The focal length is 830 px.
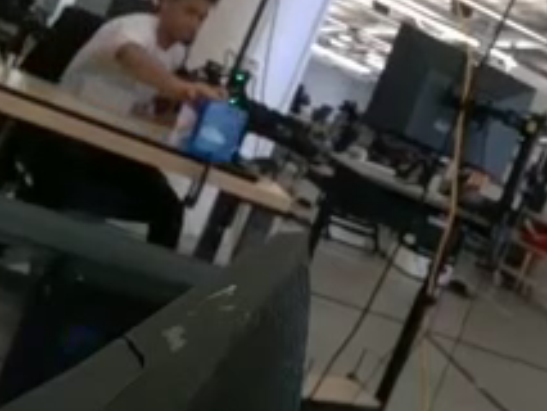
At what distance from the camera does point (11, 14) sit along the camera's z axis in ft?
8.187

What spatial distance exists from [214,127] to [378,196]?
62.9cm

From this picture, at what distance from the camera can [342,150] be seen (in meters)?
3.019

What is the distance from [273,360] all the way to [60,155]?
2.527 metres

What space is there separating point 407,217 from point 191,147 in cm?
78.4

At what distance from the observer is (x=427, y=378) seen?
4.059m

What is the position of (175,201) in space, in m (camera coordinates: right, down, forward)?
(-0.292, -0.017, 2.670)

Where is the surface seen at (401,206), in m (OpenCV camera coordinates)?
(0.445, 0.003, 2.830)

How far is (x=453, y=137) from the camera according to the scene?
9.301ft

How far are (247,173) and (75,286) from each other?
64.4 centimetres

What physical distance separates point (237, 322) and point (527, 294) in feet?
20.790

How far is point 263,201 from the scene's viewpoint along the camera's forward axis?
2477mm

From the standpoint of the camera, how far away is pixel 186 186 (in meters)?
2.683

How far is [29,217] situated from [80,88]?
529mm

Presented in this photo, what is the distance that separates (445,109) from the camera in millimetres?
2823

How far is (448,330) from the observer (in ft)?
16.675

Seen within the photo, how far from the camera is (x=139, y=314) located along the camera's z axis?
228.2 centimetres

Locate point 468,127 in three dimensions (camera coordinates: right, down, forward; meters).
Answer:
(0.687, -0.274, 2.846)
